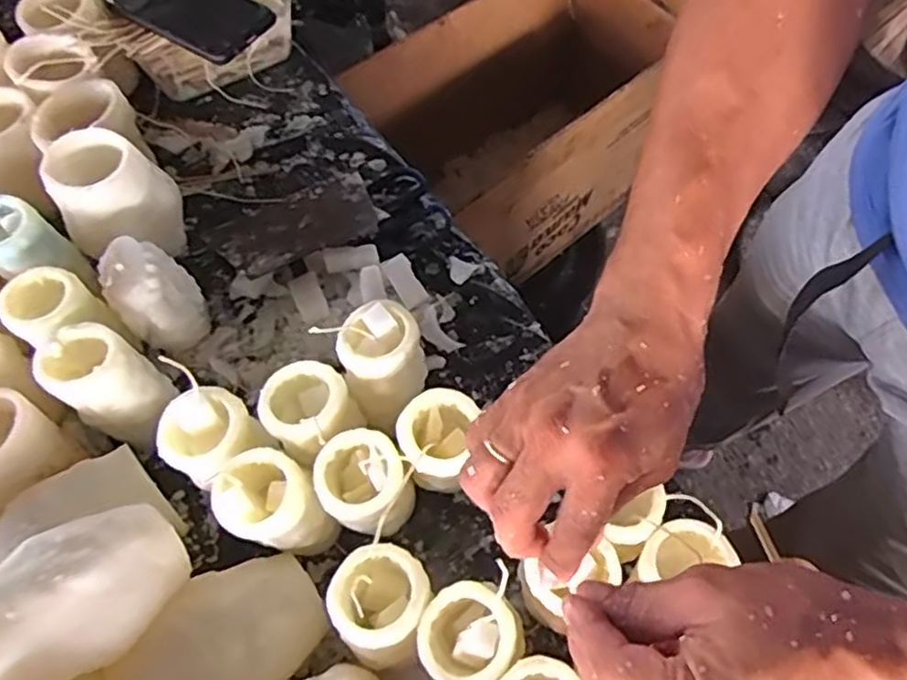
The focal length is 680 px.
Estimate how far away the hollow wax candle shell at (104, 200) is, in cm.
53.5
